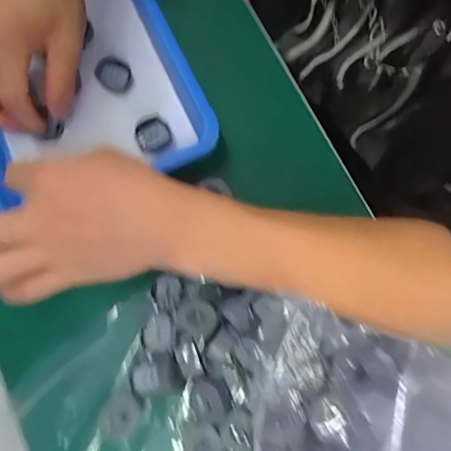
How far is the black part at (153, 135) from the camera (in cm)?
33.5
